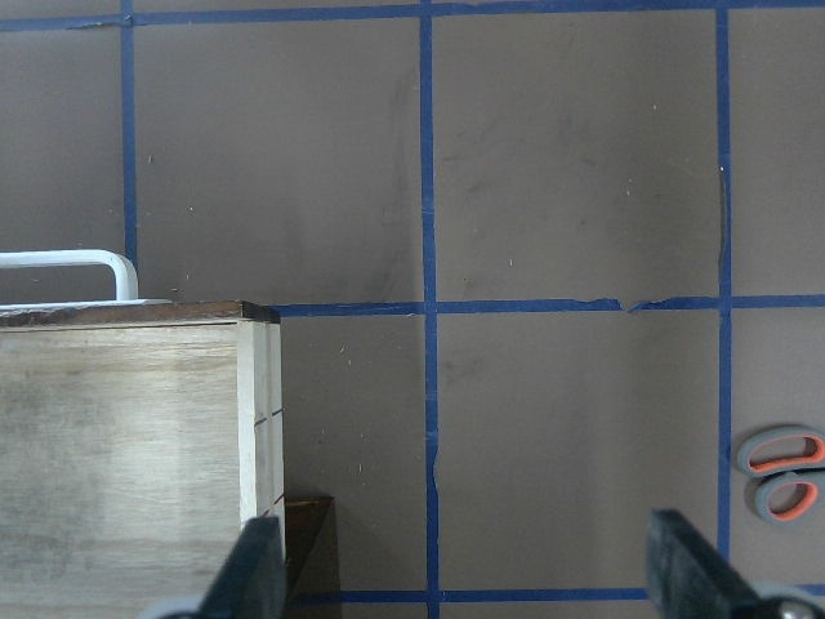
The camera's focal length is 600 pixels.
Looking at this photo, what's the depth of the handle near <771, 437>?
48.5 cm
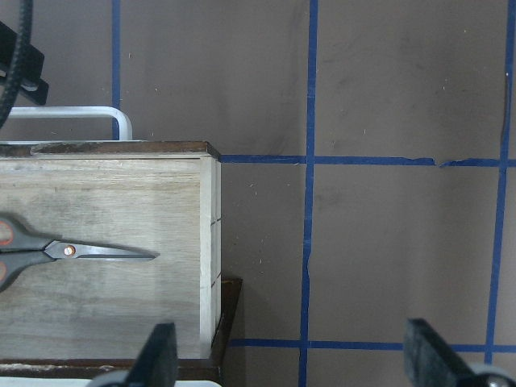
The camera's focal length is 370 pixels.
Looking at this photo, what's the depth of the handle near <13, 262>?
35.1 cm
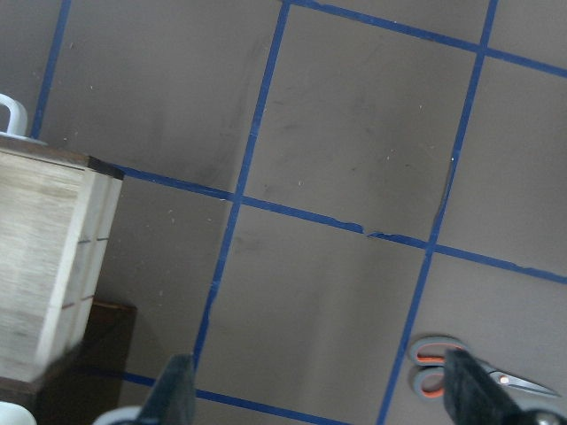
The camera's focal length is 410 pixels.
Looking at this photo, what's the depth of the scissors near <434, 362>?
49.8 cm
